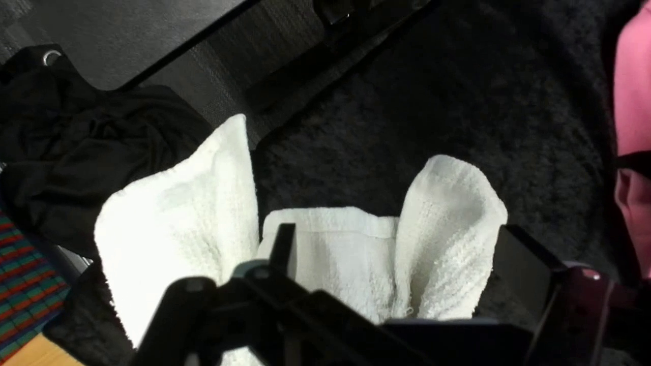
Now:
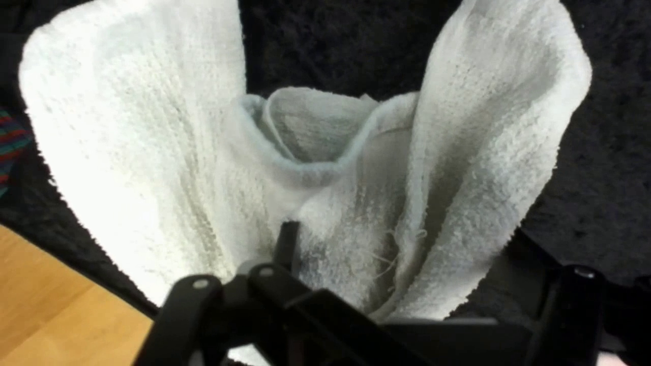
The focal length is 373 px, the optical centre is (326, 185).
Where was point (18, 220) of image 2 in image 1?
[64, 337]
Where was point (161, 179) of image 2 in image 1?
hidden
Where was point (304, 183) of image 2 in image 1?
hidden
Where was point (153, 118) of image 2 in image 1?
[190, 256]
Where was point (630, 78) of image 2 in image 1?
[522, 220]
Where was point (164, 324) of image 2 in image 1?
on the gripper
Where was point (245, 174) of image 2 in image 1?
hidden
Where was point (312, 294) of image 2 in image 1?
on the gripper
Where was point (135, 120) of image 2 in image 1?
[177, 257]
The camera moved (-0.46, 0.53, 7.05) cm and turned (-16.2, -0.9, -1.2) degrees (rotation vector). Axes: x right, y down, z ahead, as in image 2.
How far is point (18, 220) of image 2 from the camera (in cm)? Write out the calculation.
Same point in image 1: (64, 337)
Lens distortion: small
Without the rotation = (64, 337) rotated by (16.2, 0.9, 1.2) degrees = (88, 218)
Shift in x = 88 - 18 = 70 px
Pixels from centre = 88 - 326 = -238 px
Depth = (focal length × move right - pixels from centre × move ahead) / shift = (373 × (-0.46) - (-238) × 7.05) / 70 = (-171.58 - (-1677.9)) / 70 = 1506.32 / 70 = 21.5 cm
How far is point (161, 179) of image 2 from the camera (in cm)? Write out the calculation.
Same point in image 1: hidden, so can't triangulate
Estimated depth ≈ 16.7 cm
